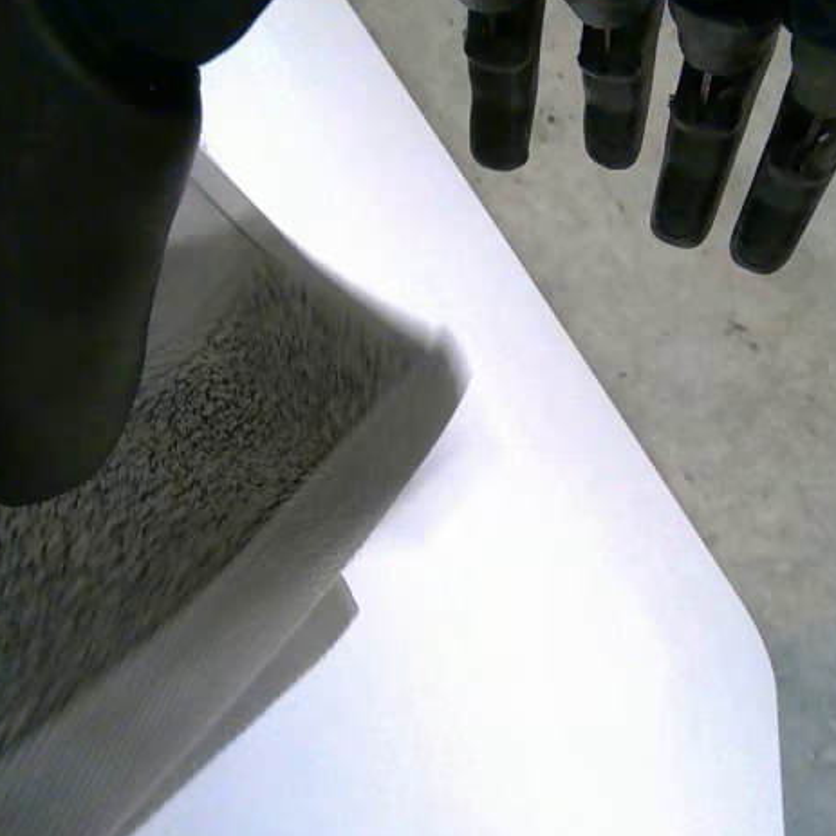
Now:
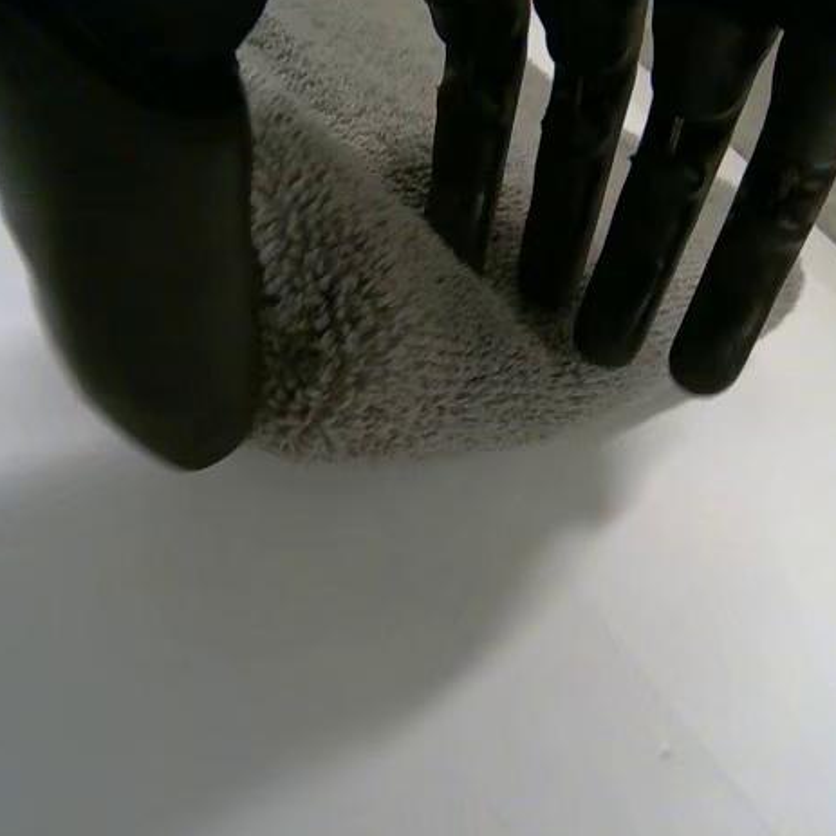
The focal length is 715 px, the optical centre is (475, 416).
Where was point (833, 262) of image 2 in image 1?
[435, 177]
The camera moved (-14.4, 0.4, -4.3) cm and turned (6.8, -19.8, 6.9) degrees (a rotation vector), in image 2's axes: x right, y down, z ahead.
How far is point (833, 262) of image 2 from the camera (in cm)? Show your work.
Match in image 1: (435, 177)
Lens distortion: small
Without the rotation = (435, 177) rotated by (-6.8, 19.8, -6.9) degrees = (661, 254)
Disparity in x = 661 − 833 = -172 px
Pixels from centre = 661 − 475 = 186 px
Depth = (focal length × move right − pixels from centre × move ahead) / disparity = (715 × (-14.4) − 186 × (-4.3)) / (-172) = (-10296 − (-799.8)) / (-172) = -9496.2 / (-172) = 55.2 cm
